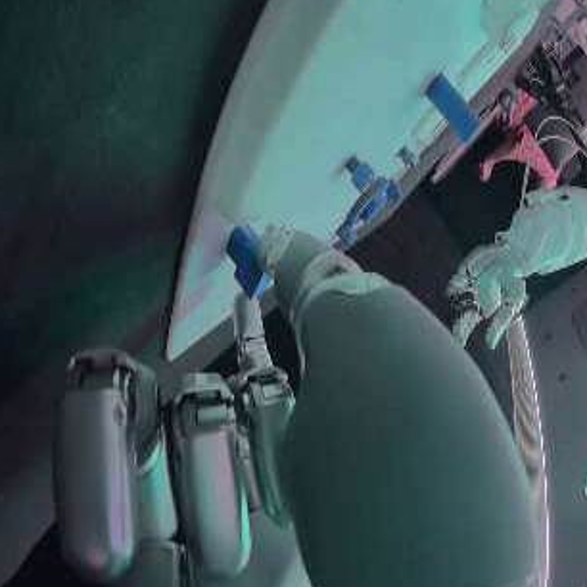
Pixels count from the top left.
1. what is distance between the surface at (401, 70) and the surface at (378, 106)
19 millimetres
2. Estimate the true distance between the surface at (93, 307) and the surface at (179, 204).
44 millimetres
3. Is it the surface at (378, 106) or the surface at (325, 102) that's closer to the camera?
the surface at (325, 102)
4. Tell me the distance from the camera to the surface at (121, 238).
77 millimetres
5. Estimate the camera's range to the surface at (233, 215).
90 millimetres
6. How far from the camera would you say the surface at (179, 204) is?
91 millimetres
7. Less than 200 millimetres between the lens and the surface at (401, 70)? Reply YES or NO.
YES
